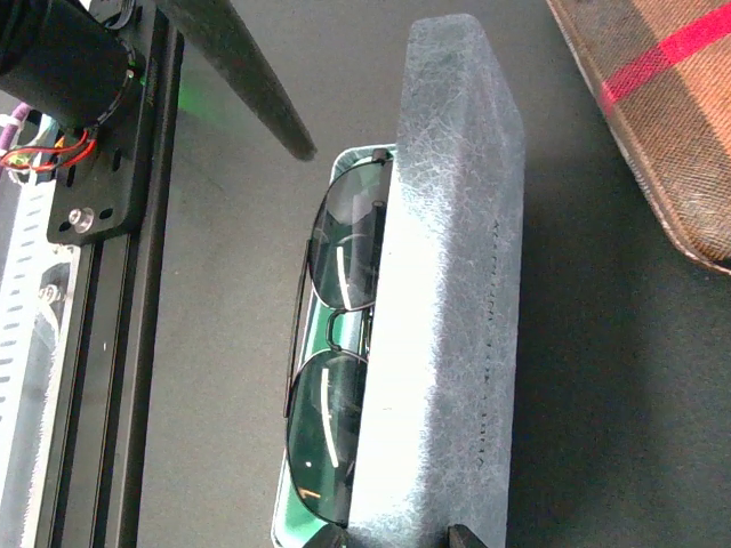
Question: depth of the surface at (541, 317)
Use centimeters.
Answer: 17.4

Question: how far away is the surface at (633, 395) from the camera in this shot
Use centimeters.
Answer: 15.5

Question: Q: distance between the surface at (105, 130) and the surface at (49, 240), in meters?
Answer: 0.074

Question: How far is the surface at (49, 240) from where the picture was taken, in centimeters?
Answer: 30.4

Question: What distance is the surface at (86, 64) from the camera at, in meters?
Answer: 0.276

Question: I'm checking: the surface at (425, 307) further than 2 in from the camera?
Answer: yes

